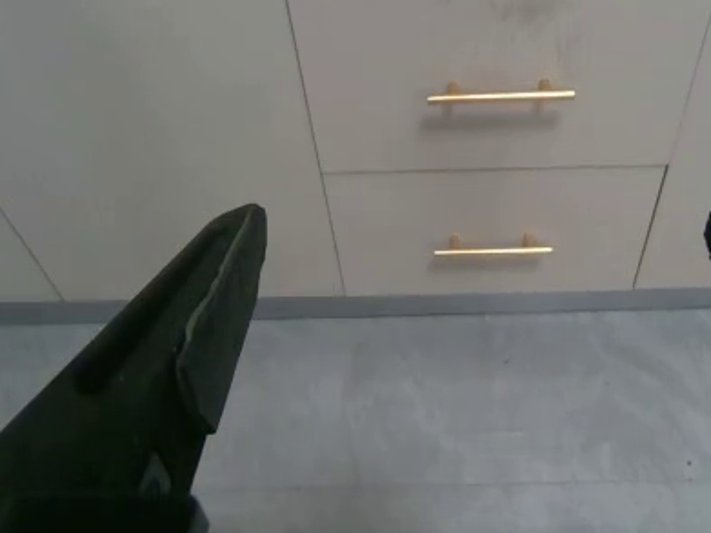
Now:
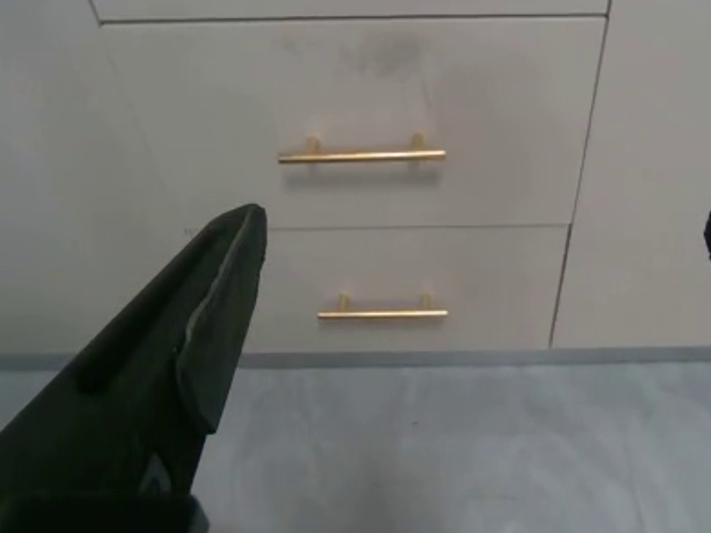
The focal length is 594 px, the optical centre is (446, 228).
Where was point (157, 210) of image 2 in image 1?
[298, 154]
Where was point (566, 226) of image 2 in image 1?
[663, 167]
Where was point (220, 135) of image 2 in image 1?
[370, 81]
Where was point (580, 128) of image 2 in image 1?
[686, 74]
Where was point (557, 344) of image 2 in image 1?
[640, 284]
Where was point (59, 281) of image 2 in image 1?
[193, 225]
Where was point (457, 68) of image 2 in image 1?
[587, 18]
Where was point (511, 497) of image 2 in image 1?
[606, 420]
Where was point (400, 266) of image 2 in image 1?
[506, 209]
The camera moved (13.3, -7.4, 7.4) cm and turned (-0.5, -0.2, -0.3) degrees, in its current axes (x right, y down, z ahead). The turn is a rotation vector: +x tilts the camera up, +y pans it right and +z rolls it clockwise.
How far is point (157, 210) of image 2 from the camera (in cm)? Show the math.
Match in image 1: (298, 154)
Lens distortion: small
Corrected for the turn = (298, 154) rotated by (0.5, 0.2, 0.3) degrees = (300, 148)
Parallax in x = 300 − 157 = 143 px
Pixels from centre = 300 − 446 = -146 px
Depth = (focal length × move right − pixels from centre × move ahead) / parallax = (594 × 13.3 − (-146) × 7.4) / 143 = (7900.2 − (-1080.4)) / 143 = 8980.6 / 143 = 62.8 cm
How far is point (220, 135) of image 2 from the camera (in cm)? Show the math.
Match in image 1: (370, 81)
Lens distortion: small
Corrected for the turn = (370, 81) rotated by (0.5, 0.2, 0.3) degrees = (373, 75)
Parallax in x = 373 − 220 = 153 px
Pixels from centre = 373 − 446 = -73 px
Depth = (focal length × move right − pixels from centre × move ahead) / parallax = (594 × 13.3 − (-73) × 7.4) / 153 = (7900.2 − (-540.2)) / 153 = 8440.4 / 153 = 55.2 cm
